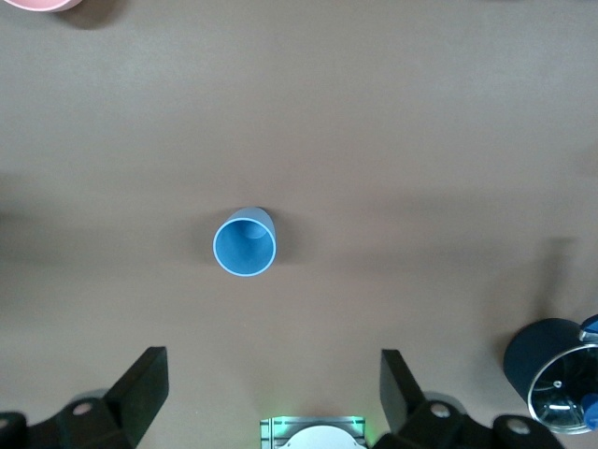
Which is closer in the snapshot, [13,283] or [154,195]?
[154,195]

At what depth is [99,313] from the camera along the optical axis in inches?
23.31

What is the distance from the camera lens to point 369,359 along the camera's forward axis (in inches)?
24.98

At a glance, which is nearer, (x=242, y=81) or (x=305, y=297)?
(x=242, y=81)

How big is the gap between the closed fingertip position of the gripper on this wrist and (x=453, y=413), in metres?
0.082

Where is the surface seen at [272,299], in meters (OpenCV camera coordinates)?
(-0.047, 0.121, 0.593)

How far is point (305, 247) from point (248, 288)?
0.380 feet

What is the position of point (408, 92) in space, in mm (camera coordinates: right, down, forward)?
(150, -187, 503)

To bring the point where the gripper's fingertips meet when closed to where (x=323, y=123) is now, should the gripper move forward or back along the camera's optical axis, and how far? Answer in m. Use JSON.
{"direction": "forward", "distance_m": 0.348}

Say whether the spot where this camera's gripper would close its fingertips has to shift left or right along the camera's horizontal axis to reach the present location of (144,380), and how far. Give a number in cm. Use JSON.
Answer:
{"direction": "left", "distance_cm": 4.5}

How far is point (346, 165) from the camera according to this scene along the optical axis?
53.1cm

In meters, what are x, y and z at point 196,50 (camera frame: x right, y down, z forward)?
(-0.140, -0.235, 0.479)

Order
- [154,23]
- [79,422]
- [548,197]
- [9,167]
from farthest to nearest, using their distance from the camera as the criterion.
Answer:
1. [548,197]
2. [9,167]
3. [154,23]
4. [79,422]

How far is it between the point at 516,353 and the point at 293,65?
58.6cm

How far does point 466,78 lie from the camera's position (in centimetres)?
50.0

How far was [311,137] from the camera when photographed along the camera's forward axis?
1.699ft

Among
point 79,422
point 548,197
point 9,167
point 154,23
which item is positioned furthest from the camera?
point 548,197

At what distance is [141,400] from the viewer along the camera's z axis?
0.125 m

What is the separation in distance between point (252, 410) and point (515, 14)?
0.747m

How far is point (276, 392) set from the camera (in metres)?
0.650

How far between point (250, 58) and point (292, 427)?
25.08 inches

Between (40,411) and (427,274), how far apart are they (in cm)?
72.4

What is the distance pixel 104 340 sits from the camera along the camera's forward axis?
60.7cm

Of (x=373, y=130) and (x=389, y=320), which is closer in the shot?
(x=373, y=130)

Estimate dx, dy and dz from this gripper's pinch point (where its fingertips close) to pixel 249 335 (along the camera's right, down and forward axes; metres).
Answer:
(-0.078, 0.125, 0.448)

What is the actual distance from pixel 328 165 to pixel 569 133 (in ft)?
1.174

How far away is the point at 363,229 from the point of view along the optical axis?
561 millimetres
